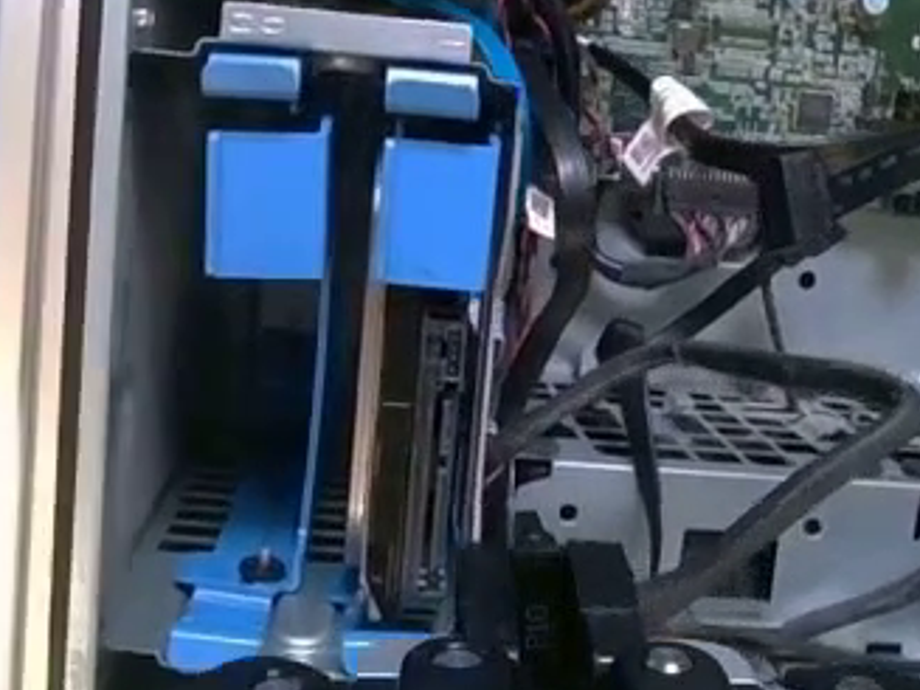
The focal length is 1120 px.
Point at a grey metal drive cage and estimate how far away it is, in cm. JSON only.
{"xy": [299, 23], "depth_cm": 19.4}
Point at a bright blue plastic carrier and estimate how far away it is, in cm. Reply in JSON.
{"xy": [440, 218], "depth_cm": 19.9}
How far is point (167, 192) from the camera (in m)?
0.227
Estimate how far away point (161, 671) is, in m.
0.206
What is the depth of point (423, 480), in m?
0.211
